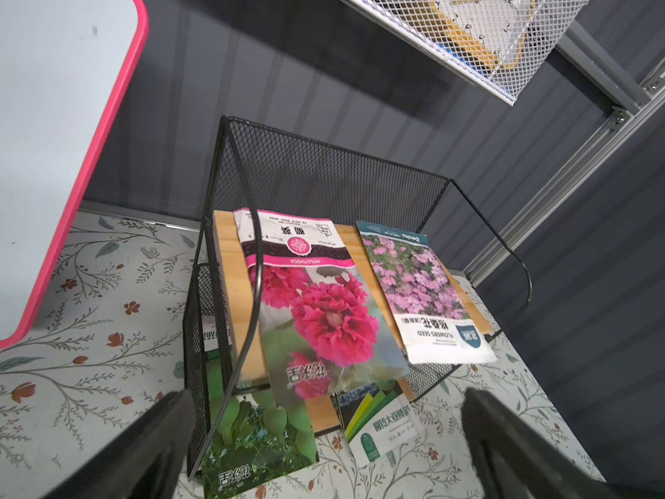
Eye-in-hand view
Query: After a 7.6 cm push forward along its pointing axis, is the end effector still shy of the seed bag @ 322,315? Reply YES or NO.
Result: YES
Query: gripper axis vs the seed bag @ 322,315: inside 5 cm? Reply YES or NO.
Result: NO
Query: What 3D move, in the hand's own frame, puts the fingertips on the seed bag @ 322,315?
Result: 0.1 cm to the left, 6.3 cm down, 11.6 cm forward
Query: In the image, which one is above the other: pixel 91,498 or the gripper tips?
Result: the gripper tips
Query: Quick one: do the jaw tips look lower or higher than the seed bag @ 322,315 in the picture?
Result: lower
